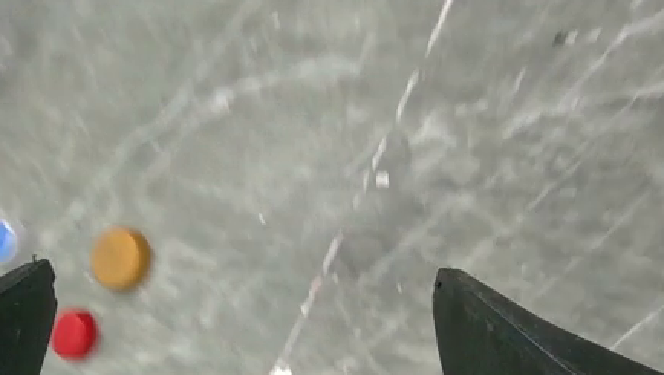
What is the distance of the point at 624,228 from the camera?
331mm

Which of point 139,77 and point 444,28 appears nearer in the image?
point 444,28

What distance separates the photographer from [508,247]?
347mm

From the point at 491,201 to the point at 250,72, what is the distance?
17.1 cm

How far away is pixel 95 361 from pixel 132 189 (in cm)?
11.6

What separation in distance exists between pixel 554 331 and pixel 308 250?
0.280 meters

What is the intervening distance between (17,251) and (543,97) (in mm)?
359

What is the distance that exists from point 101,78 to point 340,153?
0.194 m

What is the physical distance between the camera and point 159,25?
0.455m

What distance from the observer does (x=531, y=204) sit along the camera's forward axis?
348mm

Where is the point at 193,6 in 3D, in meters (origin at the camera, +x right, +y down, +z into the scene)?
(-0.095, -0.123, 0.448)

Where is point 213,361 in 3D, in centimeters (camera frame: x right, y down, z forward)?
(-7.1, 10.4, 39.0)

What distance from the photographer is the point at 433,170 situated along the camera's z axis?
369 mm

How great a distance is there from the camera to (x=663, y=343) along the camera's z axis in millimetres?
316

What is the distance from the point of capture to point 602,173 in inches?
13.40

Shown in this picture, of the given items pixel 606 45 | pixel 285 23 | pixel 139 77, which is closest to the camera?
pixel 606 45

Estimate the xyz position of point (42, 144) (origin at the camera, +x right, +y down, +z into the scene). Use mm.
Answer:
(-214, -32, 472)

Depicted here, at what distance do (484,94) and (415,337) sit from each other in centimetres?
13.5

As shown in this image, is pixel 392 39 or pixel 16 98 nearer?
pixel 392 39

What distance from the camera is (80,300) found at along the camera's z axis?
431mm

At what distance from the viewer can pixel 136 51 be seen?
45.8cm

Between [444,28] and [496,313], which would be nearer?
[496,313]

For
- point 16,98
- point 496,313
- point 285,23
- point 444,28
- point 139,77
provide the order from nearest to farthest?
point 496,313
point 444,28
point 285,23
point 139,77
point 16,98
